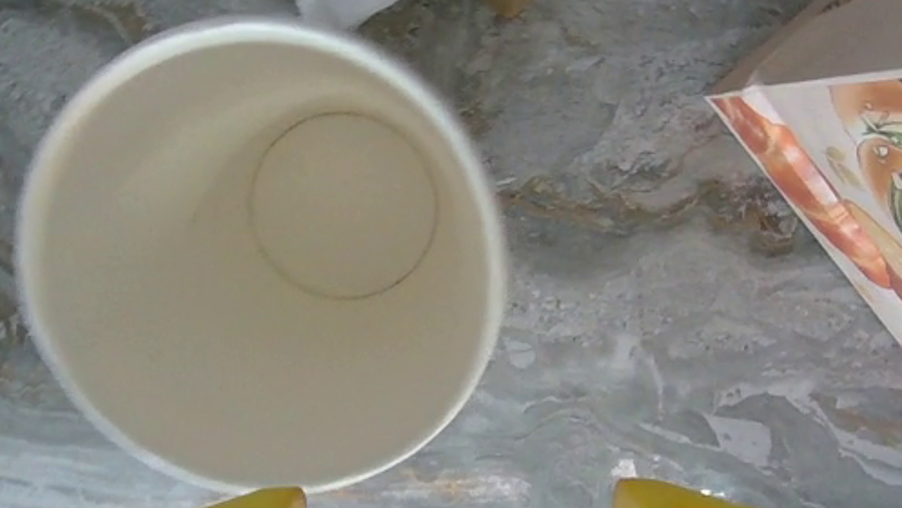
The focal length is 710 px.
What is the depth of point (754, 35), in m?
0.294
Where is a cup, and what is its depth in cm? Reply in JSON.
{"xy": [260, 234], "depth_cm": 23.2}
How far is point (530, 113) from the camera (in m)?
0.298
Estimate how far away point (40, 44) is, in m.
0.291
